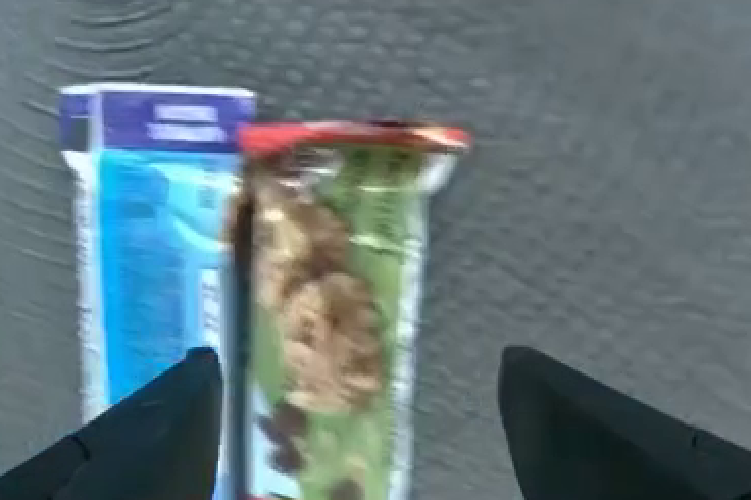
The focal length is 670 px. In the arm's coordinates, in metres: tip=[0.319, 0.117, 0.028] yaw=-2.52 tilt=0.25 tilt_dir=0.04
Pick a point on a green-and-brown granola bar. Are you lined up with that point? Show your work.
Green-and-brown granola bar: pixel (337, 376)
Spot straight below the gripper: (389, 347)
Offset right in the image ≈ -0.010 m
Offset up in the image ≈ -0.007 m
Image right, in the arm's axes = (cos(yaw), sin(yaw)) = (cos(-2.52), sin(-2.52)) = (-0.813, -0.582)
Image up, in the arm's axes = (-sin(yaw), cos(yaw)) = (0.582, -0.813)
Move = offset right × image right + offset up × image up = -0.010 × (-0.813, -0.582) + (-0.007) × (0.582, -0.813) = (0.004, 0.012) m
Target = tip + move = (0.319, 0.117) + (0.004, 0.012) = (0.323, 0.129) m
Distance to move = √(0.004² + 0.012²) = 0.013 m
Lined up (within 0.02 m)? 0.013 < 0.02, so yes
